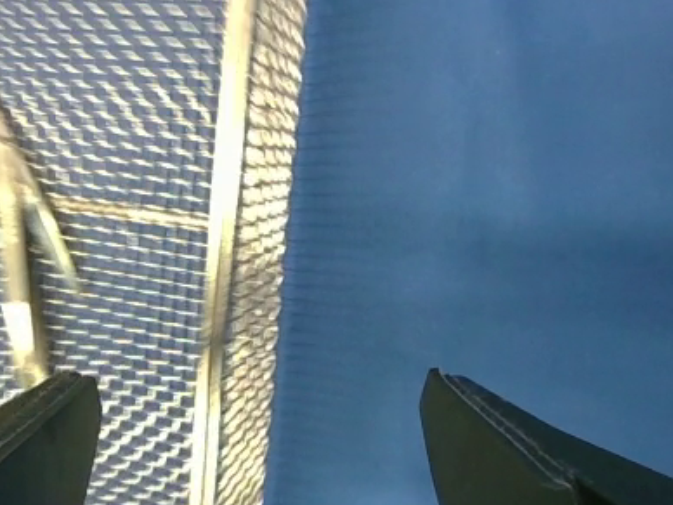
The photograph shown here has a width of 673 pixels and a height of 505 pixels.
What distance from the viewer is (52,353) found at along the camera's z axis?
0.253 meters

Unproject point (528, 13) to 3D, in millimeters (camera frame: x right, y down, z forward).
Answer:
(52, -65, 196)

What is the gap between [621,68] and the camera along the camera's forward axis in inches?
7.57

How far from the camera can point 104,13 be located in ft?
0.747

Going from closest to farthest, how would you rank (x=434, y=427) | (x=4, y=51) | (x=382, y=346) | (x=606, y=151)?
1. (x=434, y=427)
2. (x=606, y=151)
3. (x=382, y=346)
4. (x=4, y=51)

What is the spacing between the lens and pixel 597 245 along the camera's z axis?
7.82 inches

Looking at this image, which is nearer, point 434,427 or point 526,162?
point 434,427

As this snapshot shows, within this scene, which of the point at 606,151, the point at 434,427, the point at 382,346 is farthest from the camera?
the point at 382,346

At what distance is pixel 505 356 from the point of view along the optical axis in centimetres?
20.9

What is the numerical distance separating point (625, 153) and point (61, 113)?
182 mm

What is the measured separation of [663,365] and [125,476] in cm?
18.7

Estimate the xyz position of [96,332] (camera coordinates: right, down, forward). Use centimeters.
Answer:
(-9.0, 3.0, 24.6)

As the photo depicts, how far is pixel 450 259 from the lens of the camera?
0.688ft

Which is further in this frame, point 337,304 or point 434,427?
point 337,304

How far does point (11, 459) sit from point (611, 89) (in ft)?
0.567

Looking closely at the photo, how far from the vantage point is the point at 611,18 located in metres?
0.192

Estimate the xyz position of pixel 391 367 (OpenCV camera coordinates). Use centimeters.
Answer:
(1.7, 3.6, 21.8)

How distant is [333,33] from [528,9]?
0.180 feet

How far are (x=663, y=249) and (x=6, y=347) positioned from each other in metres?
0.232

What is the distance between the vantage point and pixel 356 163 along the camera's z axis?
214 millimetres

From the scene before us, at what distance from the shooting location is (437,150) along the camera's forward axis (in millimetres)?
207

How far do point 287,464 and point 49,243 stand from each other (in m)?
0.118

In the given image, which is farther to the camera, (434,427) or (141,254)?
(141,254)
